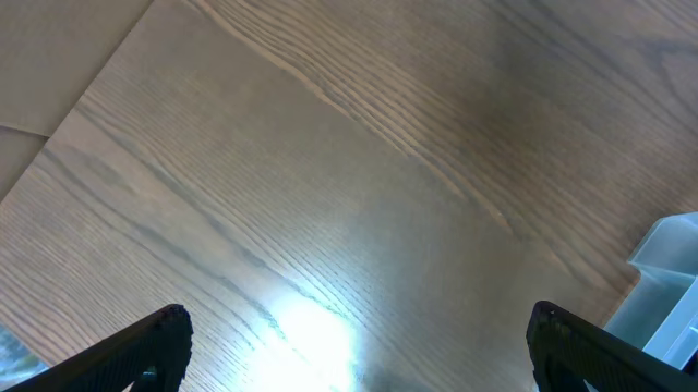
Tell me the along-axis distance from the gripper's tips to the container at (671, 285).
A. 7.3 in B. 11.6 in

A

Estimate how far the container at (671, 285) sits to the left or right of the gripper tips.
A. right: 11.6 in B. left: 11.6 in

A

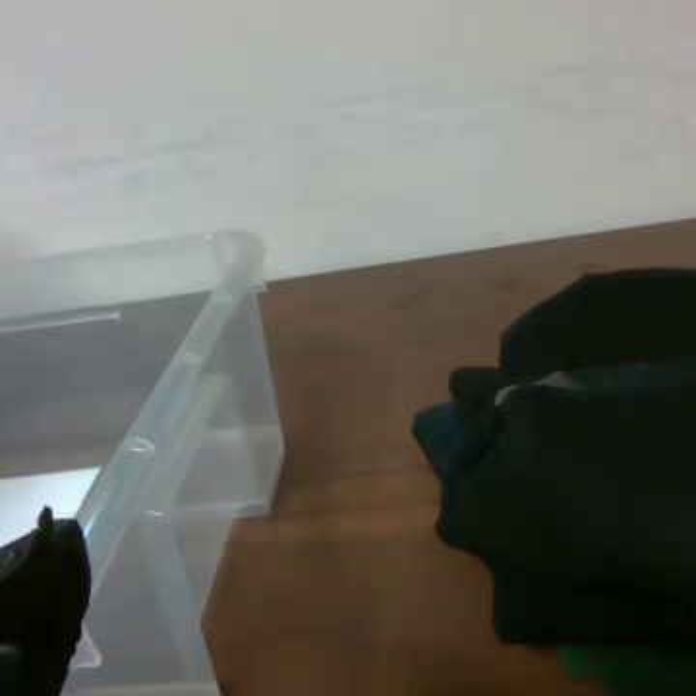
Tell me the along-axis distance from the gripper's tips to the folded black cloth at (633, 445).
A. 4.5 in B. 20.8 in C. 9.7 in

A

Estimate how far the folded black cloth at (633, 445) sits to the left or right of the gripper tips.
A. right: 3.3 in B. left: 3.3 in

A

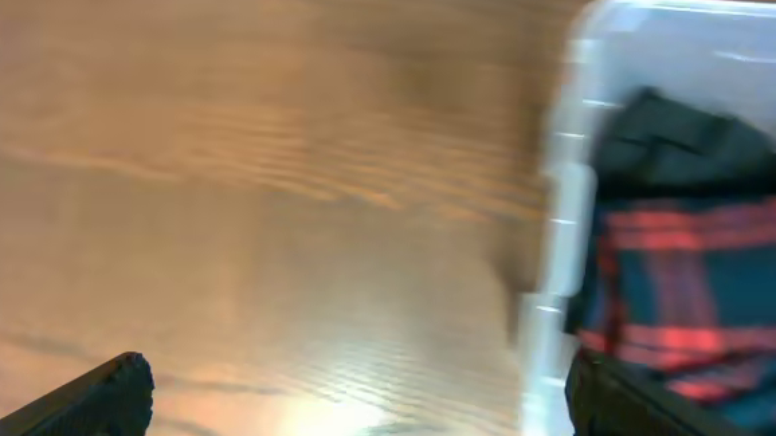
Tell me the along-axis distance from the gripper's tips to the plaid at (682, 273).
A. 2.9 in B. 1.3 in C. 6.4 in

C

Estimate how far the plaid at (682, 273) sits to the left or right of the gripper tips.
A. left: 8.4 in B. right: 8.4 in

B

